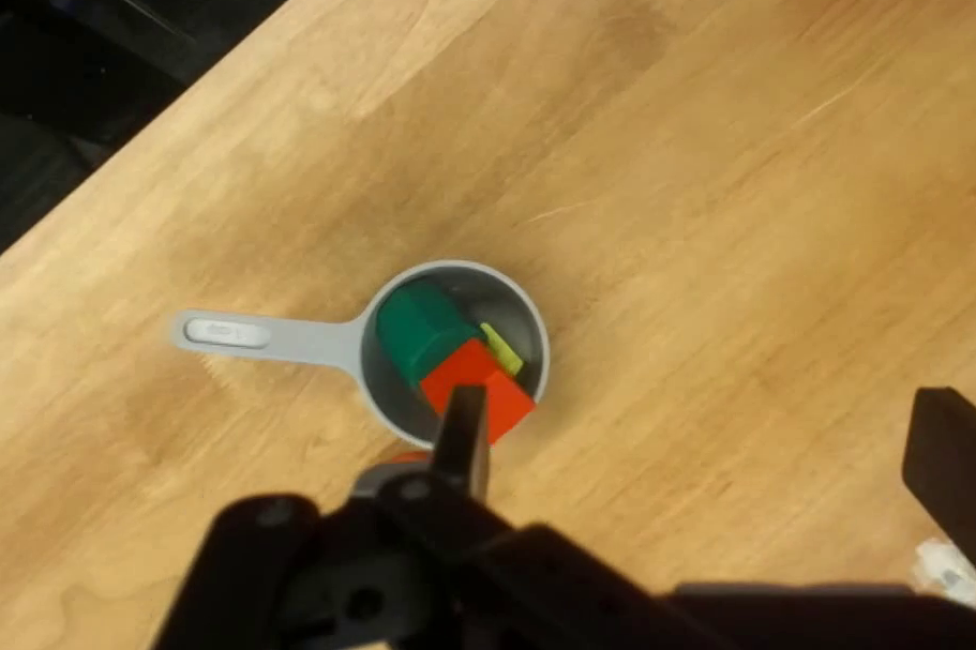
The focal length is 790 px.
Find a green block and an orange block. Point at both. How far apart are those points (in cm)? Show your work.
Green block: pixel (424, 327), depth ≈ 33.5 cm
Orange block: pixel (467, 367), depth ≈ 32.6 cm
Offset across the image ≈ 2.6 cm
Depth offset = 33.5 - 32.6 = 0.9 cm
Straight-line distance = sqrt(offset across the image^2 + depth offset^2) = sqrt(2.6^2 + 0.9^2) = 2.8 cm
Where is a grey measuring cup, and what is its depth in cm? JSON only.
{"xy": [339, 346], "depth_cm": 34.8}
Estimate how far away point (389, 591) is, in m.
0.114
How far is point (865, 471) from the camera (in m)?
0.407
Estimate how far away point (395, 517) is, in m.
0.109
